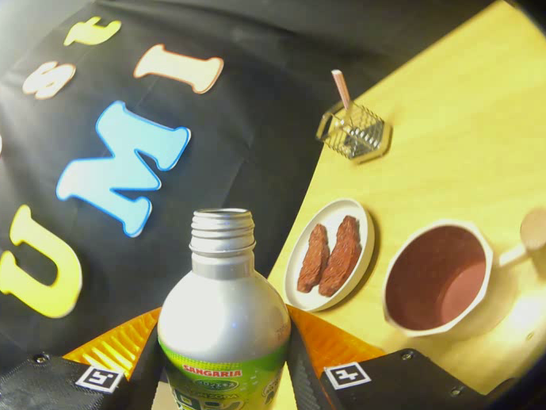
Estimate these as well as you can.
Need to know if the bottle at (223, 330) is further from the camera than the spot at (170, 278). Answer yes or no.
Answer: No.
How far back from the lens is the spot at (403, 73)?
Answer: 455 mm.
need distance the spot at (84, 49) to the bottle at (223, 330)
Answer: 1081 mm.
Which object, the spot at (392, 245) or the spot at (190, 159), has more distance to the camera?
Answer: The spot at (190, 159).
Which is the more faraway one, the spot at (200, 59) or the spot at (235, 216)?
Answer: The spot at (200, 59).
